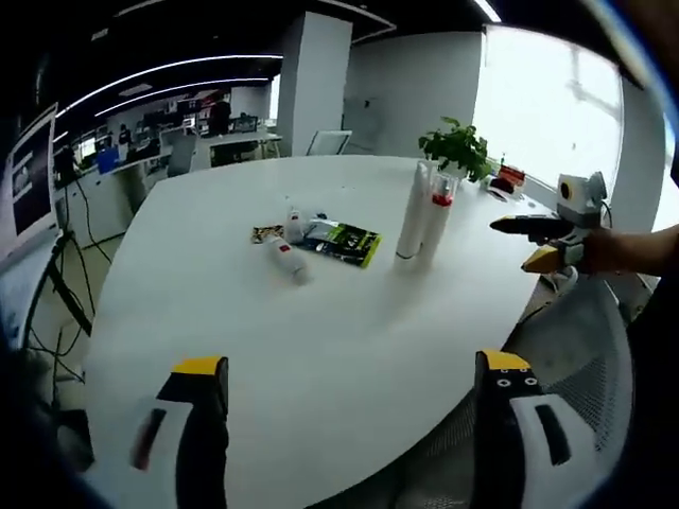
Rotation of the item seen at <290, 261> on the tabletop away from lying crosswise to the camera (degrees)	45
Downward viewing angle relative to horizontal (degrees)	35
